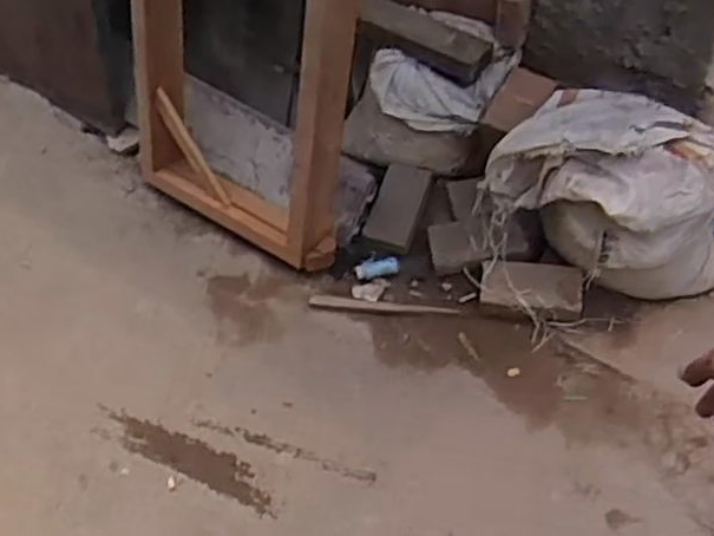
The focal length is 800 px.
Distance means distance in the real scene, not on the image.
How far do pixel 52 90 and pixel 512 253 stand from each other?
54.05 inches

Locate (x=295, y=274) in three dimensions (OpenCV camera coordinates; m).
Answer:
(-0.143, 0.015, 1.869)

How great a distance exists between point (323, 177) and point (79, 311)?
65.5 cm

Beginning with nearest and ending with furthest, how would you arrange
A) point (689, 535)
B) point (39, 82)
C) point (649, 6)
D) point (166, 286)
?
1. point (689, 535)
2. point (649, 6)
3. point (166, 286)
4. point (39, 82)

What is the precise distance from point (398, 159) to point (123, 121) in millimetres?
790

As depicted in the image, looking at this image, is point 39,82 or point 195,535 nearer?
point 195,535

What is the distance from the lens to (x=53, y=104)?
2.257m

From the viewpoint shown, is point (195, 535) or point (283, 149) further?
point (283, 149)

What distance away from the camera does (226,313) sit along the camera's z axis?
180.6 centimetres

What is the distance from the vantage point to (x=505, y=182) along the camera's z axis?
5.428ft

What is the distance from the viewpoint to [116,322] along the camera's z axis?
5.988 feet

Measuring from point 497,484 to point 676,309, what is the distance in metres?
0.561

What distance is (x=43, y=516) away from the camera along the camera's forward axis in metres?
1.571

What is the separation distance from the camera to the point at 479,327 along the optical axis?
1739 millimetres

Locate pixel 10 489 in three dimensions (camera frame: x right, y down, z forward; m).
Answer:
(-0.694, 0.443, 1.613)

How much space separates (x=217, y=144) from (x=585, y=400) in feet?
3.453

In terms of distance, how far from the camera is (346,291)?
72.12 inches

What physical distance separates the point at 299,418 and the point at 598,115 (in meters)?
0.879

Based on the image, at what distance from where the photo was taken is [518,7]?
182.6 centimetres

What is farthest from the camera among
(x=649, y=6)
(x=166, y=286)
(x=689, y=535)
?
(x=166, y=286)

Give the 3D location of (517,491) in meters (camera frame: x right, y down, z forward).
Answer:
(0.313, 0.436, 1.547)

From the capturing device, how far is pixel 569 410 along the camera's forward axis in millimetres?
1629

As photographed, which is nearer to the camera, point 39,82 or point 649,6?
point 649,6
